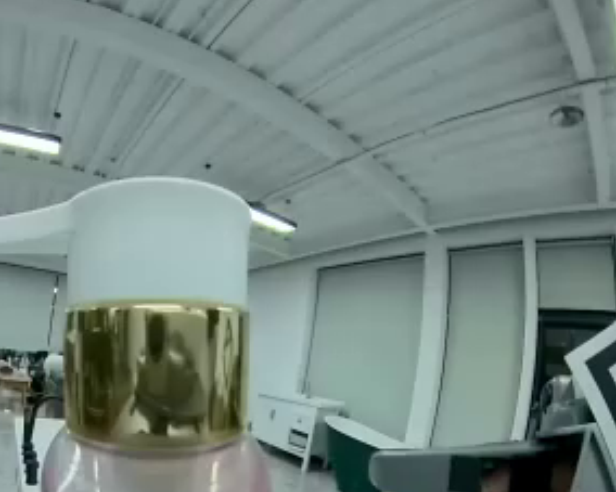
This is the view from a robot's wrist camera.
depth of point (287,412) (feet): 12.1
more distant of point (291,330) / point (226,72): point (291,330)
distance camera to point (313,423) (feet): 11.3
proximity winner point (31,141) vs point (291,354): point (31,141)
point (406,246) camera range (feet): 14.0
